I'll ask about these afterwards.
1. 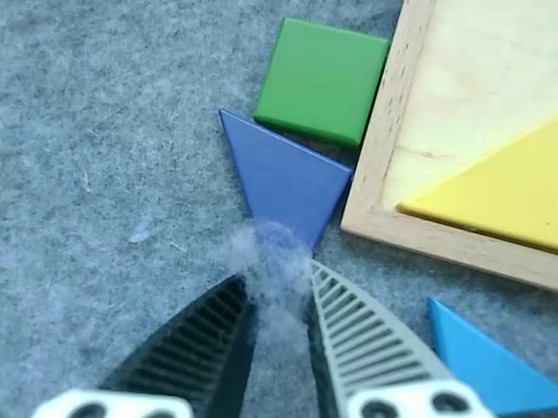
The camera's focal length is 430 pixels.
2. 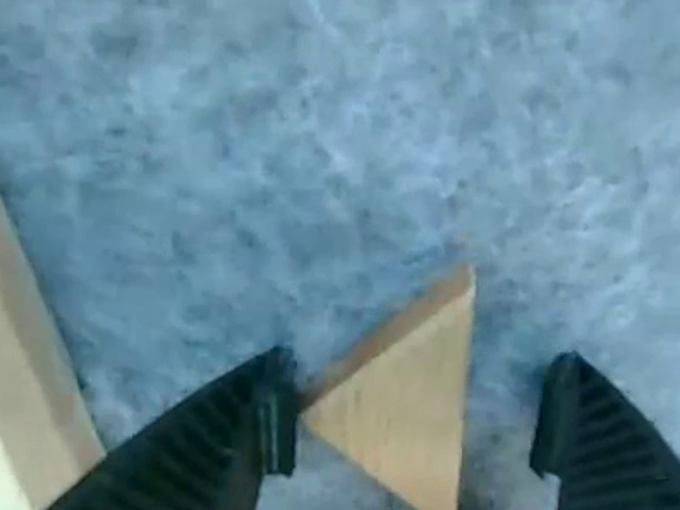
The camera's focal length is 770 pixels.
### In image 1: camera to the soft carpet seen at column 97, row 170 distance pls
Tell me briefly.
Estimated at 5.8 inches.

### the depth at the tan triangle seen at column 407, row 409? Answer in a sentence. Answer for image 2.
The tan triangle seen at column 407, row 409 sits about 4.2 inches away.

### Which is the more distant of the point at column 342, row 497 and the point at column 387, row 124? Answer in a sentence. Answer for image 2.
It's the point at column 342, row 497.

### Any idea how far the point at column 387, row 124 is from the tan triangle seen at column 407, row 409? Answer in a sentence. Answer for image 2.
That's roughly 1.5 inches.

